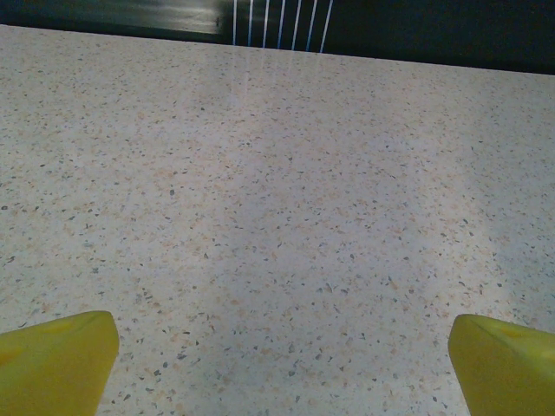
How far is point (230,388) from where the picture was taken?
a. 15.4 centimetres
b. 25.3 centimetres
a
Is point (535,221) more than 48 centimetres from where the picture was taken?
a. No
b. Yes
a
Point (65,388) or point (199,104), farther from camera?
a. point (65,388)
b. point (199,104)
b
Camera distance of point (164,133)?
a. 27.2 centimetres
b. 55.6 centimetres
a
